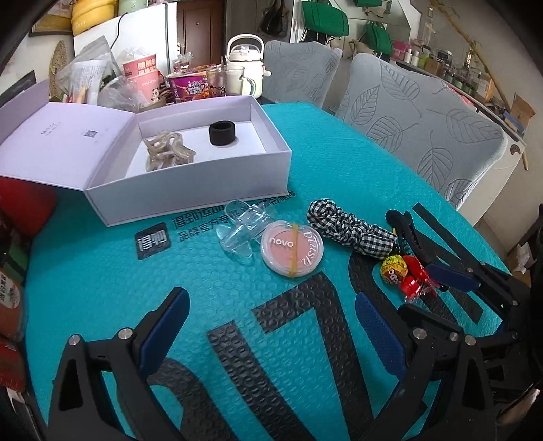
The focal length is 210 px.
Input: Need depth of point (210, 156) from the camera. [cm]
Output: 27.5 centimeters
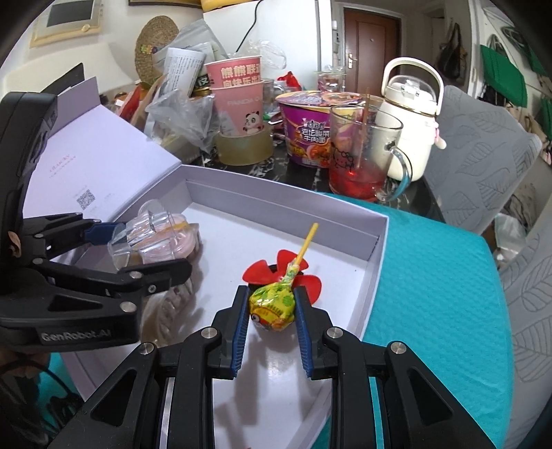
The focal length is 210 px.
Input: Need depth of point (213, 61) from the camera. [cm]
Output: 32.6 centimeters
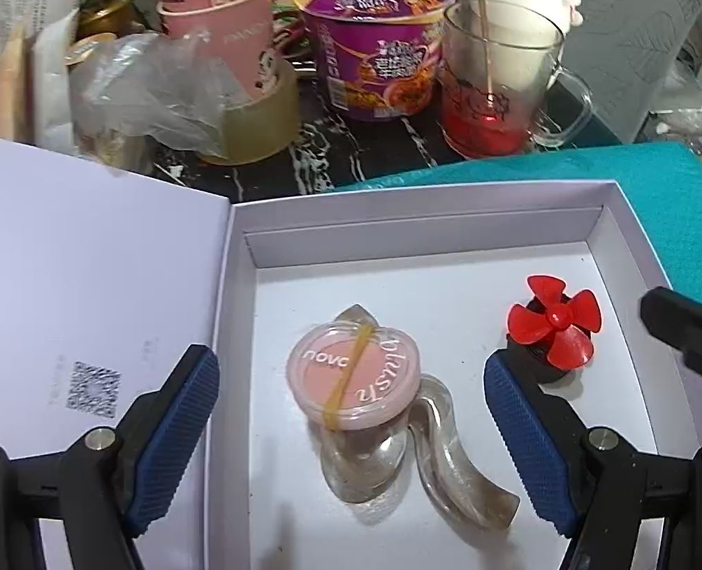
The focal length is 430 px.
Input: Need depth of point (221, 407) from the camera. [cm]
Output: 16.7 centimeters
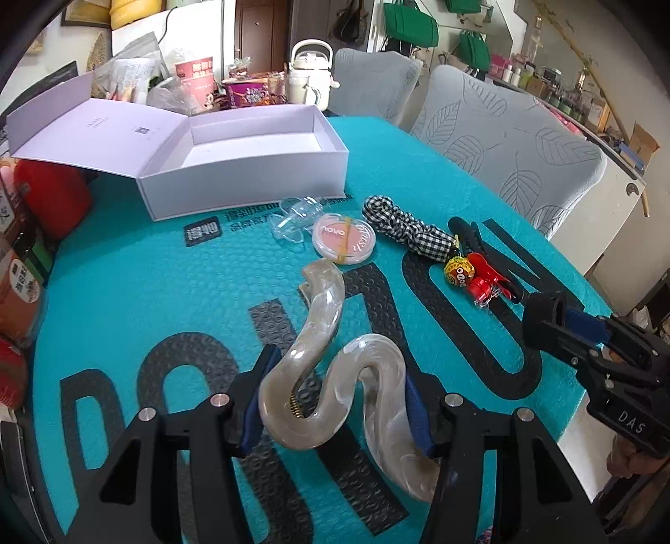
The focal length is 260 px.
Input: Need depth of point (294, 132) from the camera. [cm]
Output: 38.9 centimeters
